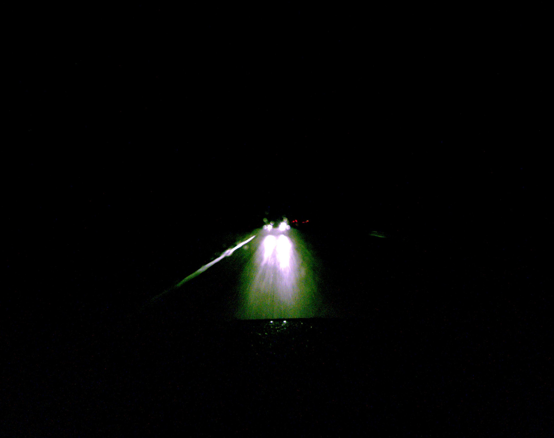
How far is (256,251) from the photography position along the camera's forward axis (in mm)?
10607

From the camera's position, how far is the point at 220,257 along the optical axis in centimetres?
851

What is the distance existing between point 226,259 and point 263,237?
981 cm

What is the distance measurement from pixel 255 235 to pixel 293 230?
28.6ft

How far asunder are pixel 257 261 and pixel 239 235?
1068cm

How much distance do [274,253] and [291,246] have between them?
2.92 metres

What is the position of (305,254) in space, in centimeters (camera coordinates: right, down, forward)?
(129, 158, 932)

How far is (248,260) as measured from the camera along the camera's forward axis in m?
8.30

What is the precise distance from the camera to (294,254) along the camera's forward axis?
929 centimetres

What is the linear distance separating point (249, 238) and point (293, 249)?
6615 millimetres

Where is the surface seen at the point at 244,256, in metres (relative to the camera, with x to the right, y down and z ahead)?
(-1.57, 1.65, 9.07)

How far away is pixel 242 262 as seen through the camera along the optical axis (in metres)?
7.85

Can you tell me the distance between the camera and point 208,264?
23.2ft

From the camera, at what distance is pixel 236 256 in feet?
30.1

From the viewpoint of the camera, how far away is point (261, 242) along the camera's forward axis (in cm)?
1467

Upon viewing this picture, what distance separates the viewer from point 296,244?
12.7 m

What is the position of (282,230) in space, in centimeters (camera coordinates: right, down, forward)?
(56, 120, 2426)
